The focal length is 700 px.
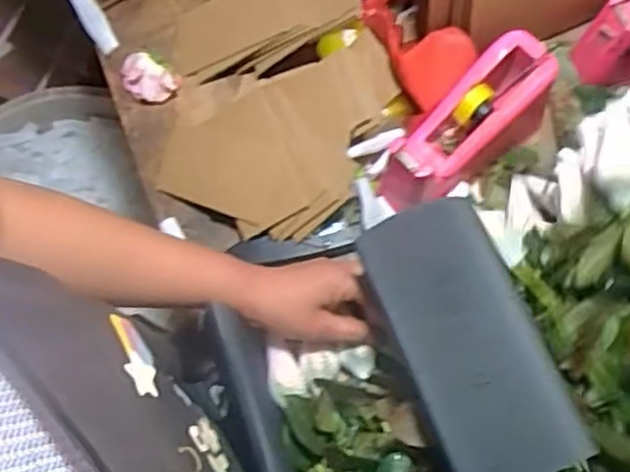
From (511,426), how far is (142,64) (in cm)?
56.3

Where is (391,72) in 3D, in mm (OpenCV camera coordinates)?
(77, -165, 697)

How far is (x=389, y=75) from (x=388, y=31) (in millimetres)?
63

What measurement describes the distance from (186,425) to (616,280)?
376 mm

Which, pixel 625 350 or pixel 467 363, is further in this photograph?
pixel 625 350

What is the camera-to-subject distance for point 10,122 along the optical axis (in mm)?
1383

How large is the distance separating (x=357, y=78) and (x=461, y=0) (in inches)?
5.07

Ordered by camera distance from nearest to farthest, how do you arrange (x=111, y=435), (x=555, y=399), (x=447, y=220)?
(x=111, y=435)
(x=555, y=399)
(x=447, y=220)

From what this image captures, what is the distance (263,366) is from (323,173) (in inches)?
8.41

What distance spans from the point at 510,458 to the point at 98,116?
1141 millimetres

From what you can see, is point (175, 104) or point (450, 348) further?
point (175, 104)

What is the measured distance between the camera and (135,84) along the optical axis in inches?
31.69

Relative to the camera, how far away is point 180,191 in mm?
767

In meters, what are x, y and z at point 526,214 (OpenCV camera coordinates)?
(0.193, -0.020, 0.624)

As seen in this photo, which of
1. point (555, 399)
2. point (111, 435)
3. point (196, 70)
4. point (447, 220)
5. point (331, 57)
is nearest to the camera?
point (111, 435)

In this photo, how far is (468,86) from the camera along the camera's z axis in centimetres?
68.4

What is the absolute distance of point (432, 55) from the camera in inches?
27.25

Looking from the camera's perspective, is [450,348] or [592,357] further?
[592,357]

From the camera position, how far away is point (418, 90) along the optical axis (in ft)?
2.262

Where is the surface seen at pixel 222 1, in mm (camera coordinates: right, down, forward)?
(-107, -273, 816)

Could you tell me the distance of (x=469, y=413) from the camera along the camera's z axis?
0.482 m

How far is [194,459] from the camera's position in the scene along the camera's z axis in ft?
1.171

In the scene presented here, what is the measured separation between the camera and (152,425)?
1.109ft
